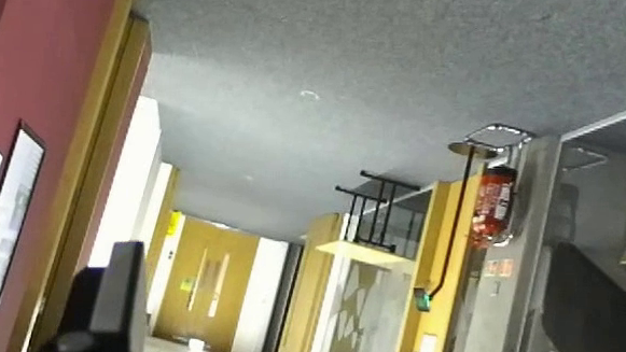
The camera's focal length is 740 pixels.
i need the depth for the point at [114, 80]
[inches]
Somewhere near 166.1in.
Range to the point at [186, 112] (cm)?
It's 658.0cm away.
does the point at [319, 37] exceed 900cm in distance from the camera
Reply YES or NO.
NO
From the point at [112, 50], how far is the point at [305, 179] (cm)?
Roughly 499.3cm in a straight line.
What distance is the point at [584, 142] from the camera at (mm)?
Its depth is about 4544mm.
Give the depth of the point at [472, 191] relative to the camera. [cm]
540.7cm or so.
